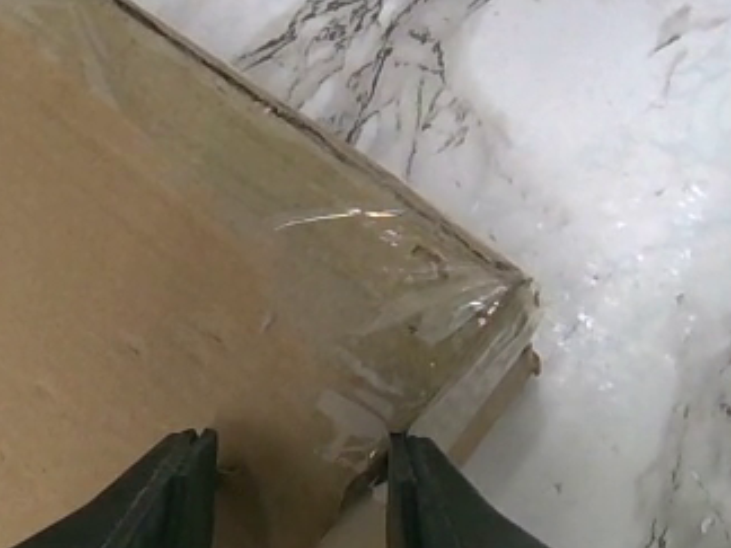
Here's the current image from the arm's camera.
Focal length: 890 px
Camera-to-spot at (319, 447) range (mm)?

Depth: 145 mm.

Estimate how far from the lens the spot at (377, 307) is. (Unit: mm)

The spot at (377, 307) sits about 151 mm away.

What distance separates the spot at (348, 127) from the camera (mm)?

Approximately 237 mm.

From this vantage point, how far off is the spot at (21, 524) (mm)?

154 mm or so.

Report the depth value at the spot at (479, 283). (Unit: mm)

About 149 mm from the camera.

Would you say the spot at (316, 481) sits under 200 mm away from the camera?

yes

